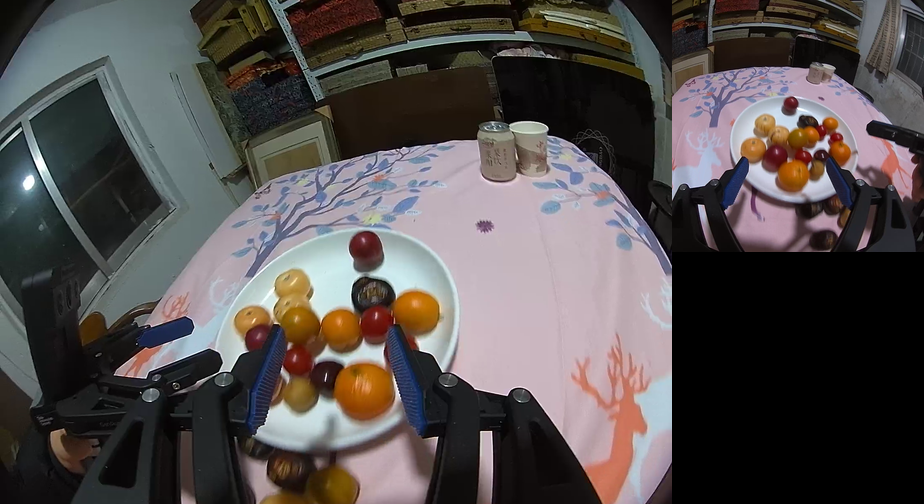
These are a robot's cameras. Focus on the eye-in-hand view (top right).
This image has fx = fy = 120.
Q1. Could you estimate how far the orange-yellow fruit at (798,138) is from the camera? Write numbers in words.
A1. Twenty centimetres

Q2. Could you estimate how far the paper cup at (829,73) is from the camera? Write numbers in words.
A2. Fifty-one centimetres

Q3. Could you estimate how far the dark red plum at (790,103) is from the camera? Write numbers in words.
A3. Twenty-nine centimetres

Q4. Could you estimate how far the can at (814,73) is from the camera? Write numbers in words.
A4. Forty-eight centimetres

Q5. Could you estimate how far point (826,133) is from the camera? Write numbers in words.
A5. Twenty-six centimetres

